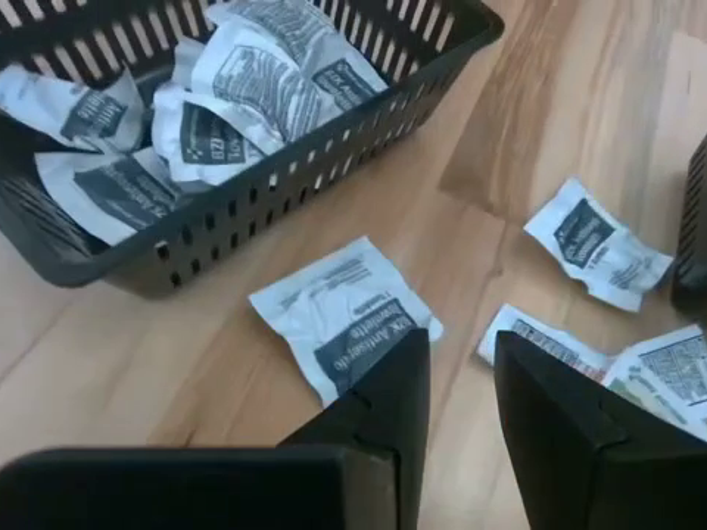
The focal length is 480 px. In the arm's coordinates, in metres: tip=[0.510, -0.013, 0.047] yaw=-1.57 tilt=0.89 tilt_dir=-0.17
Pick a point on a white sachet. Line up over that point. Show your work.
White sachet: at (340, 317)
Spot straight below the gripper: (419, 403)
Offset right in the image ≈ -0.028 m
Offset up in the image ≈ 0.025 m
Image right, in the arm's axes = (cos(yaw), sin(yaw)) = (cos(-1.57), sin(-1.57)) = (0.001, -1.000)
Image up, in the arm's axes = (-sin(yaw), cos(yaw)) = (1.000, 0.001)
Move = offset right × image right + offset up × image up = -0.028 × (0.001, -1.000) + 0.025 × (1.000, 0.001) = (0.025, 0.028) m
Goal = tip + move = (0.510, -0.013) + (0.025, 0.028) = (0.535, 0.015) m
Length of the move = √(0.025² + 0.028²) = 0.038 m
Lined up before moving (within 0.02 m)? 0.038 ≥ 0.02, so no
